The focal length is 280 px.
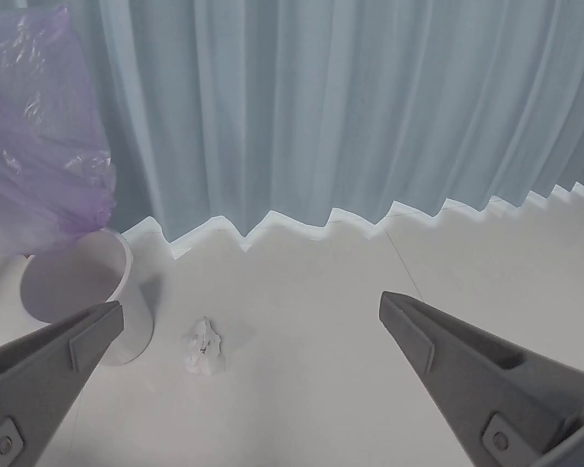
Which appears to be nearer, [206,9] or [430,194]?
[206,9]

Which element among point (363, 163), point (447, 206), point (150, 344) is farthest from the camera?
point (447, 206)

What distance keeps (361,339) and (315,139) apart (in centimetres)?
46.4

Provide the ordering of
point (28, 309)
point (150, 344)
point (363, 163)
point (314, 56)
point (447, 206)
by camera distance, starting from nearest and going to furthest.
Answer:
point (28, 309), point (314, 56), point (150, 344), point (363, 163), point (447, 206)

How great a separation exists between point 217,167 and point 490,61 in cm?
73.5

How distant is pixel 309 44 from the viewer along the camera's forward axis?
0.473m

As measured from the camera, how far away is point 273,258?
0.771m

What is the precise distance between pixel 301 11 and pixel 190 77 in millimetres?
270

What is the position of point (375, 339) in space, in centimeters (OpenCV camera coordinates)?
(18.9, 24.2, 63.1)

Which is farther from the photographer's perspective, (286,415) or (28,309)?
(286,415)

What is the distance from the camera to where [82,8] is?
334 millimetres

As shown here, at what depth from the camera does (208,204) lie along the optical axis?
0.775 meters

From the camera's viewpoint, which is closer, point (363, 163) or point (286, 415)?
point (286, 415)

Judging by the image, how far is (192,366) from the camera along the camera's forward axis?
1.768 feet

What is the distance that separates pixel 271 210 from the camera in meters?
0.864

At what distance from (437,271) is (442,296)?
8.1 centimetres

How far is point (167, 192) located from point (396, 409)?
68.4 cm

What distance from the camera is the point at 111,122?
536 millimetres

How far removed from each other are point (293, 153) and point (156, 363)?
57.9cm

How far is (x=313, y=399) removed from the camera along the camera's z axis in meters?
0.539

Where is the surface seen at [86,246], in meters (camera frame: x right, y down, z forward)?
(-0.425, 0.046, 0.501)

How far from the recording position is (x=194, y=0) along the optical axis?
15.65 inches

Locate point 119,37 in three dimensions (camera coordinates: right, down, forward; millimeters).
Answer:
(-307, -338, 359)
